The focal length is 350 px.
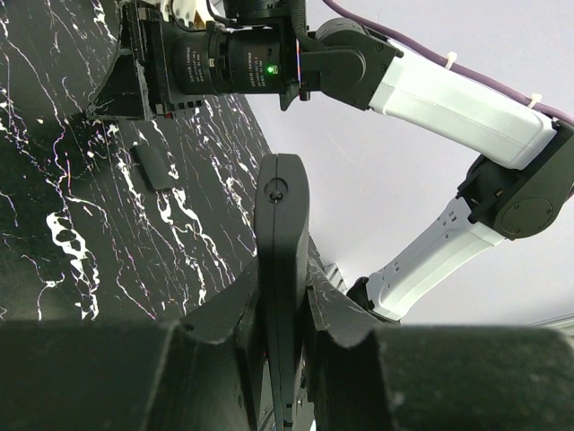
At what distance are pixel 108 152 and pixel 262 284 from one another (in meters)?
0.34

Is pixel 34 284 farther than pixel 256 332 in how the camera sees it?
Yes

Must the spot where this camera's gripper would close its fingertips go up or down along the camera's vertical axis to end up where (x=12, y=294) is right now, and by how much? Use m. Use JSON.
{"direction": "down", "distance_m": 0.032}

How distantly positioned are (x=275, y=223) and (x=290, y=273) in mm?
12

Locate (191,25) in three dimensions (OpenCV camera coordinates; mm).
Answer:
(-99, -197, 354)

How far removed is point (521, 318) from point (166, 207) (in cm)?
80.3

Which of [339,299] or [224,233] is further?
[224,233]

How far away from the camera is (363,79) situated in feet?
1.00

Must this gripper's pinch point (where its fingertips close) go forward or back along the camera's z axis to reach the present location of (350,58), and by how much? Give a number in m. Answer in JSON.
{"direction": "forward", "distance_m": 0.140}

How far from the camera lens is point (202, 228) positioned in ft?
1.50

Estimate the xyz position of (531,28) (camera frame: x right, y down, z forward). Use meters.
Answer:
(0.472, -0.370, 0.672)

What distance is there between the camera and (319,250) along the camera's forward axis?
894 millimetres

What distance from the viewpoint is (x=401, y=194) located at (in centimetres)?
80.7

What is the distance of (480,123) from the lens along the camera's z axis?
324 millimetres

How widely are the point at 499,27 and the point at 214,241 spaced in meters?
0.70

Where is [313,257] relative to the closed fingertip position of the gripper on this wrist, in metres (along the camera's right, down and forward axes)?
(0.059, 0.068, 0.650)

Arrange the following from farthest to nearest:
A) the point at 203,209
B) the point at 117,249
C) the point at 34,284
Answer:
the point at 203,209 > the point at 117,249 > the point at 34,284

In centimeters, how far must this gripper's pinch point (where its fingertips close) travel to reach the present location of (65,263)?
21.8

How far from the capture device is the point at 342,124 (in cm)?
81.8

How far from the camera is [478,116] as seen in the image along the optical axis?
1.051 feet

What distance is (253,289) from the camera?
0.346ft

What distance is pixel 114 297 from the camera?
0.30 meters

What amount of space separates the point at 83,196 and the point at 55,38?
0.609 ft

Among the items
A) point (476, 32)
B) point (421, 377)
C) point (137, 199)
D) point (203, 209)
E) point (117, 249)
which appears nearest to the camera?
point (421, 377)

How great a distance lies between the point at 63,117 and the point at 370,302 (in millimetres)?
441

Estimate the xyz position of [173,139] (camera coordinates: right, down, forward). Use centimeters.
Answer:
(-15.8, -10.9, 48.2)

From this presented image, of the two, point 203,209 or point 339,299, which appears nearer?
point 339,299
